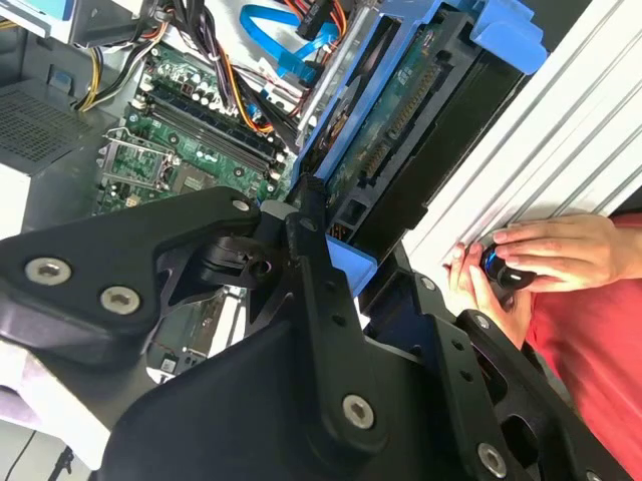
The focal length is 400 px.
Find the depth of the point at (235, 102).
Answer: 36.8 centimeters from the camera.
the depth at the point at (220, 65)?
Answer: I'd say 32.5 centimeters.
i need the depth for the point at (549, 210)
Answer: It's about 47.7 centimeters away.
Next: the point at (256, 94) or the point at (342, 410), which is closer to the camera?
Answer: The point at (342, 410) is nearer the lens.
Say the depth of the point at (402, 287).
Answer: Approximately 12.7 centimeters.
Estimate how far from the lens the point at (356, 344) is.
Answer: It's roughly 7.7 centimeters from the lens.
Estimate the true distance between the point at (356, 344) and the point at (402, 287).
Answer: About 5.4 centimeters, straight-line.
